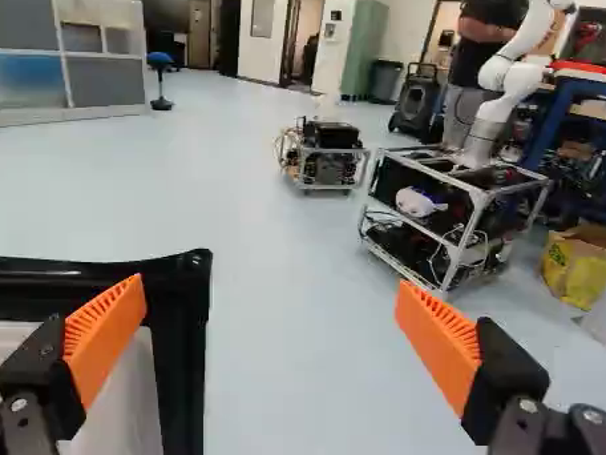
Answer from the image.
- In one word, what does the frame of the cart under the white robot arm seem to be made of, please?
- Metal
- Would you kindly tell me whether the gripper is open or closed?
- It is open.
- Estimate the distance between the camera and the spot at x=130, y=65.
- approximately 330 centimeters
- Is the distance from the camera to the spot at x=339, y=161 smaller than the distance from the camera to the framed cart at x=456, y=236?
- no
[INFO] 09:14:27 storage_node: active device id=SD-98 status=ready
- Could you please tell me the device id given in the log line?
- It is SD-98.
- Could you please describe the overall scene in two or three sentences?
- This looks like an indoor lab or workshop with a pale, smooth floor, seen from between two orange gripper fingers. On the right, a white robot arm stands on a metal-framed cart, with another wheeled equipment cart nearby and a person standing behind. Partitions, doorways and a green cabinet can be seen in the background.
